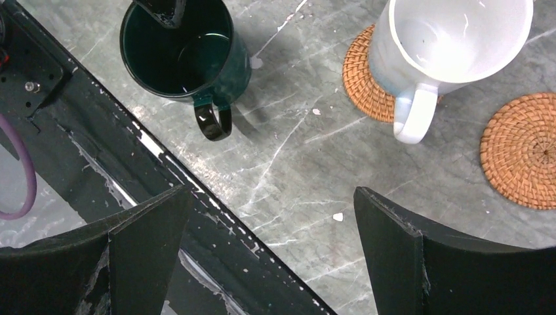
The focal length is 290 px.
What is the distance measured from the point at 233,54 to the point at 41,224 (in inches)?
11.56

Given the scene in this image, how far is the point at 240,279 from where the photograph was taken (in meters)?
0.292

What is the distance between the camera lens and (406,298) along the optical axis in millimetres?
85

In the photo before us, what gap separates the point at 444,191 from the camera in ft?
0.895

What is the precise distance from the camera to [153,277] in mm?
102

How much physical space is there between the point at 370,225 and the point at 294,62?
211 mm

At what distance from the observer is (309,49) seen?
0.932 ft

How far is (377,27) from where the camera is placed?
217 millimetres

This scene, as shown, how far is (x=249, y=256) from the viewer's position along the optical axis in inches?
11.51

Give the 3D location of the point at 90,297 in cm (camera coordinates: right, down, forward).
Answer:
(-4.7, 3.5, 6.9)

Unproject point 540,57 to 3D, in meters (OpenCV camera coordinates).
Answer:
(0.240, -0.092, 0.263)

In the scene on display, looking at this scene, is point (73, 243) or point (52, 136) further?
point (52, 136)

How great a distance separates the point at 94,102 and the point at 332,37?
26.3 centimetres

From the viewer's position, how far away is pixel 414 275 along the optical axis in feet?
0.256

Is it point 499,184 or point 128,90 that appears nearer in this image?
point 499,184

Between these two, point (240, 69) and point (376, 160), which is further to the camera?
point (376, 160)

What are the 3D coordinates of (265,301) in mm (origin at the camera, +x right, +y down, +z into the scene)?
(-18, 149, 290)

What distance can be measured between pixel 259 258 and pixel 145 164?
0.156 meters

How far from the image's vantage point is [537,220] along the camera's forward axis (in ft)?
0.869

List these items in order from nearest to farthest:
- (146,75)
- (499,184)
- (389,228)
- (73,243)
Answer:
1. (73,243)
2. (389,228)
3. (146,75)
4. (499,184)

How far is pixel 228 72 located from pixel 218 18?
69mm

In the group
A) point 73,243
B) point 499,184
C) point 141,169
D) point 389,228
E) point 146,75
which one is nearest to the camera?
point 73,243

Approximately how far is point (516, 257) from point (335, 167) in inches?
9.35
